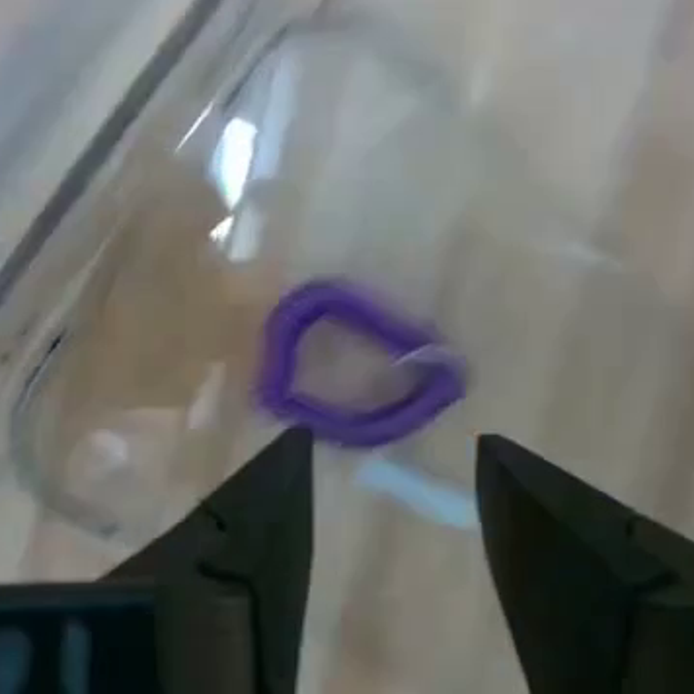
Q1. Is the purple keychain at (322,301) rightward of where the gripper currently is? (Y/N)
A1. N

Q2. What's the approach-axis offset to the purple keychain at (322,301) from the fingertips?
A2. Something like 6.3 centimeters.

